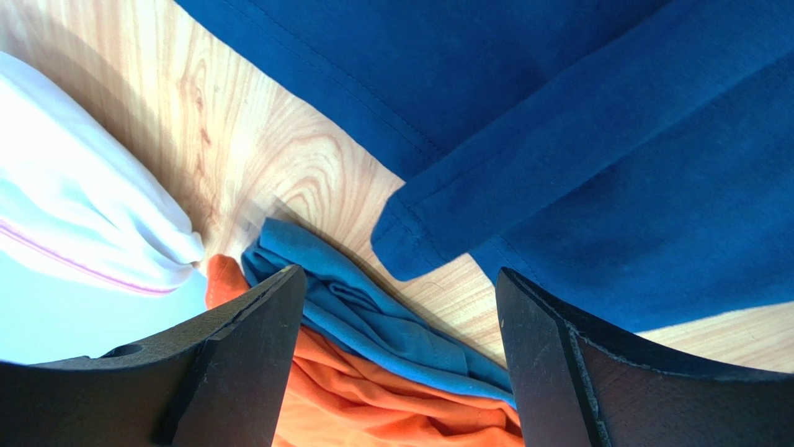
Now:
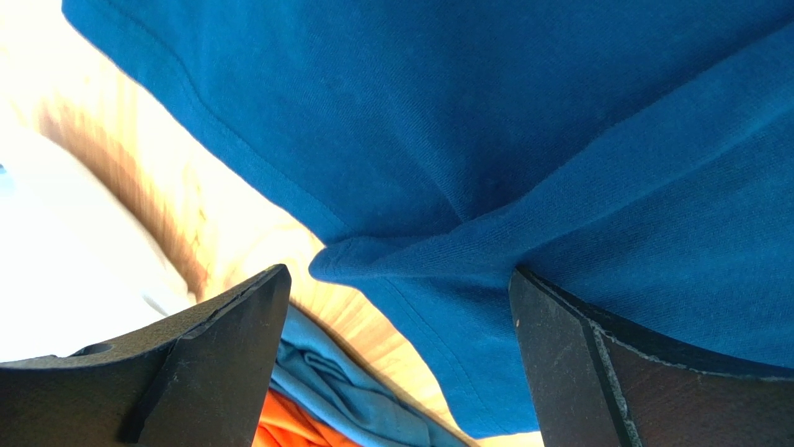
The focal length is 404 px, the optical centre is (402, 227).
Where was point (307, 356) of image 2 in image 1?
[333, 286]
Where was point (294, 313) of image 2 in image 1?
[316, 241]
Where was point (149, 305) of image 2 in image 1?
[152, 245]
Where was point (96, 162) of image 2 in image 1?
[74, 85]
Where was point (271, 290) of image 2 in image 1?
on the gripper
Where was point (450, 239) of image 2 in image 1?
[518, 122]
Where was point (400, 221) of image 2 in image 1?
[450, 112]
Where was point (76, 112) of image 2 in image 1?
[45, 22]
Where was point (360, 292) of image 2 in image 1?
hidden
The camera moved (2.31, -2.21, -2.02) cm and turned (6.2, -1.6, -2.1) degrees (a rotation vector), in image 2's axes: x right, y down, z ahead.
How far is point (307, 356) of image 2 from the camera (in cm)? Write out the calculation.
In image 1: (333, 286)
Lens distortion: small
With the camera's turn undone = (333, 286) rotated by (-6.2, 1.6, 2.1) degrees = (340, 329)
Shift in x = 340 - 307 = 33 px
Pixels from centre = 340 - 402 = -62 px
Depth = (focal length · move right - pixels from centre · move ahead) / shift = (404 · 2.31 - (-62) · (-2.02)) / 33 = (933.24 - 125.24) / 33 = 808 / 33 = 24.5 cm
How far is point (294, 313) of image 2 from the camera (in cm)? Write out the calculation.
In image 1: (316, 241)
Lens distortion: small
With the camera's turn undone = (316, 241) rotated by (-6.2, 1.6, 2.1) degrees = (326, 282)
Shift in x = 326 - 294 = 32 px
Pixels from centre = 326 - 402 = -76 px
Depth = (focal length · move right - pixels from centre · move ahead) / shift = (404 · 2.31 - (-76) · (-2.02)) / 32 = (933.24 - 153.52) / 32 = 779.72 / 32 = 24.4 cm
